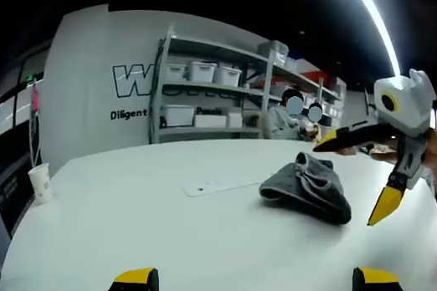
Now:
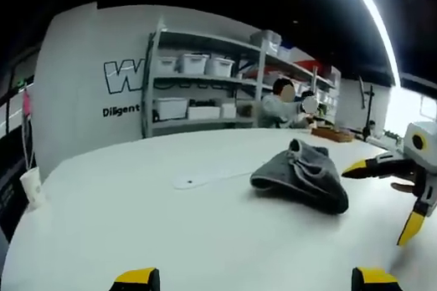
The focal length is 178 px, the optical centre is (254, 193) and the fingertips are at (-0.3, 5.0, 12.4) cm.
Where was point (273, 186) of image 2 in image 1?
[281, 197]
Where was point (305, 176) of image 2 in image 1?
[311, 188]
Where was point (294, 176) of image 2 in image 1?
[300, 187]
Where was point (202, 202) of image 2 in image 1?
[212, 210]
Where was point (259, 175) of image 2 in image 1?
[267, 185]
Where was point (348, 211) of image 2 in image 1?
[351, 222]
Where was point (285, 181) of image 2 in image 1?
[292, 193]
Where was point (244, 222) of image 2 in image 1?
[252, 230]
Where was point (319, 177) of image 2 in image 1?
[324, 190]
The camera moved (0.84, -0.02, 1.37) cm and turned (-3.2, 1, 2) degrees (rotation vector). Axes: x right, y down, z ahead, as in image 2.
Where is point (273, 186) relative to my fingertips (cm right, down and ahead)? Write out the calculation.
In image 1: (281, 197)
Lens distortion: small
With the camera's turn undone = (281, 197) rotated by (3.2, -1, -2) degrees = (278, 186)
Disparity in x = 278 − 273 = 5 px, too small to triangulate
Depth ≈ 31.4 cm
Right of the camera = (x − centre x) × depth ÷ focal length = (273 − 254) × 31.4 ÷ 178 = 3.4 cm
Down from the camera = (y − centre y) × depth ÷ focal length = (186 − 193) × 31.4 ÷ 178 = -1.2 cm
Offset = (right, down, depth) − fingertips = (3.4, -1.2, 31.4) − (-0.3, 5.0, 12.4) = (3.7, -6.2, 19.0) cm
Between the fingers? no
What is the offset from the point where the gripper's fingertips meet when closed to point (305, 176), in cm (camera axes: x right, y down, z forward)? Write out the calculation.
In image 1: (311, 188)
Lens distortion: small
With the camera's turn undone = (311, 188) rotated by (3.2, -1, -2) degrees = (307, 176)
Disparity in x = 307 − 305 = 2 px, too small to triangulate
Depth ≈ 28.9 cm
Right of the camera ≈ 8.5 cm
Down from the camera ≈ -2.7 cm
Offset = (right, down, depth) − fingertips = (8.5, -2.7, 28.9) − (-0.3, 5.0, 12.4) = (8.8, -7.7, 16.5) cm
Between the fingers? no
